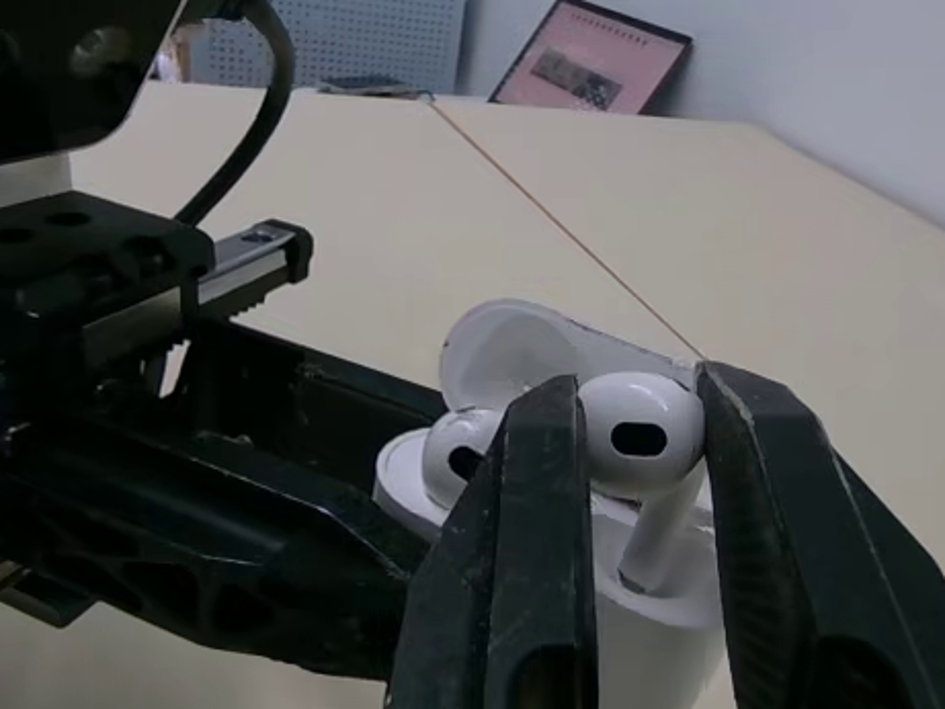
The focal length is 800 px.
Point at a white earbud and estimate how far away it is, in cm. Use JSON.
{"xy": [644, 421], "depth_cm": 9.3}
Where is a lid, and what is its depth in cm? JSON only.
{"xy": [507, 345], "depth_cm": 11.3}
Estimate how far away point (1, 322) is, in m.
0.103
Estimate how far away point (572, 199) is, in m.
0.578
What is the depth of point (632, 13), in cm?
100.8
